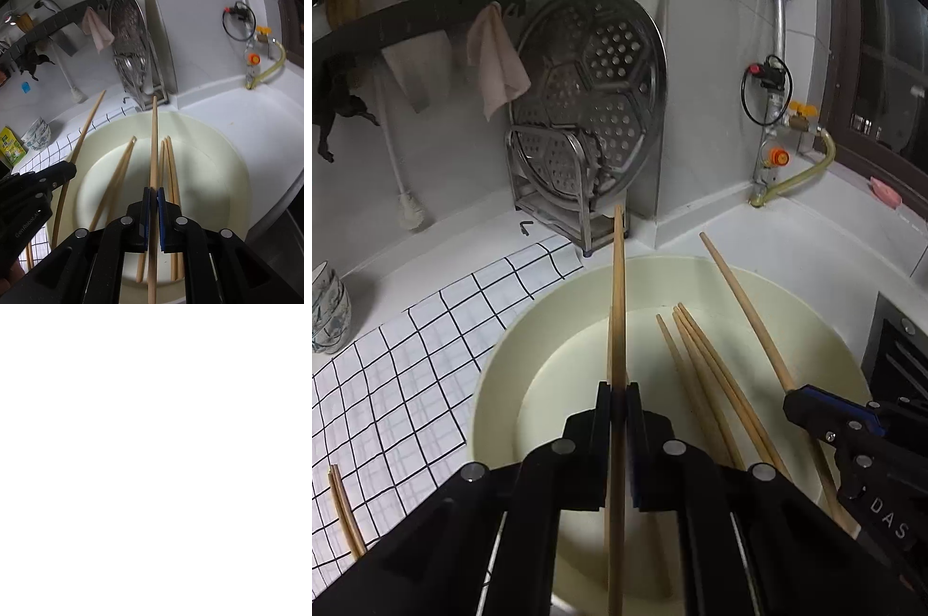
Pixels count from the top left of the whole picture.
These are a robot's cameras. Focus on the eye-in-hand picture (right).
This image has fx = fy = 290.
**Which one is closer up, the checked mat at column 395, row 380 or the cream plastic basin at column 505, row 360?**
The closer one is the cream plastic basin.

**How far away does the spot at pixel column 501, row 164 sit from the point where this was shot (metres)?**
0.438 m or so.

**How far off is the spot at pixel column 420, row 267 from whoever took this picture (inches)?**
Looks like 15.2 in.

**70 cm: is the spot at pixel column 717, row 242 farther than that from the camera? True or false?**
False.

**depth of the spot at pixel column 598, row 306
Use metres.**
The spot at pixel column 598, row 306 sits about 0.267 m away.

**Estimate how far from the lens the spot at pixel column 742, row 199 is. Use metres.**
Maybe 0.524 m.

